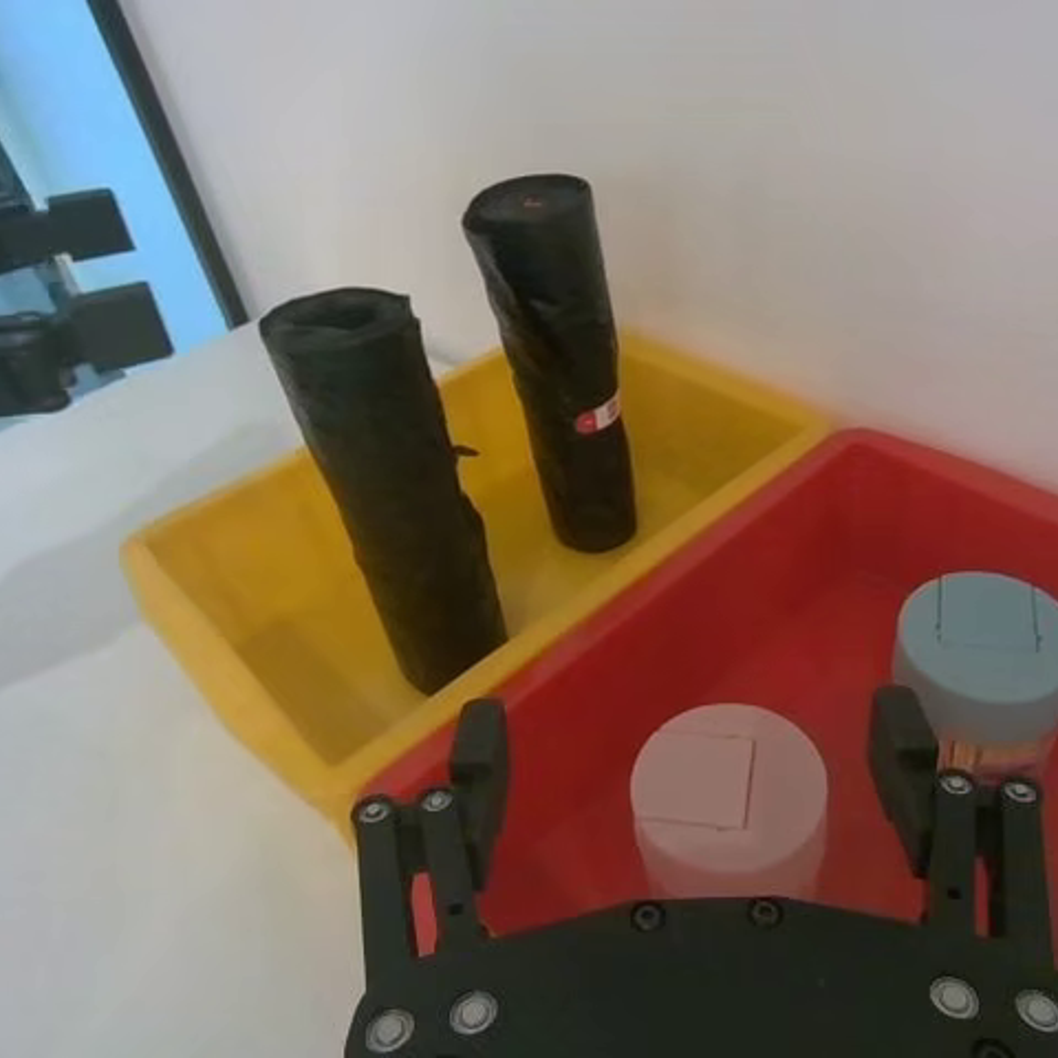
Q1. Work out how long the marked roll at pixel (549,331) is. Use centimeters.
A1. 16.3 cm

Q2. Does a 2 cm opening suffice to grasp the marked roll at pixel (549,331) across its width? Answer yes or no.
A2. no

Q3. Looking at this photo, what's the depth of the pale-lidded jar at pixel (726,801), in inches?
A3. 8.2 in

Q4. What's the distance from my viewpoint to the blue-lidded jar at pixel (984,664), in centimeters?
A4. 23.3 cm

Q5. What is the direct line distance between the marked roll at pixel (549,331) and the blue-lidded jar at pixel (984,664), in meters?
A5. 0.196 m

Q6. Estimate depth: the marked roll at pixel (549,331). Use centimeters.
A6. 33.0 cm

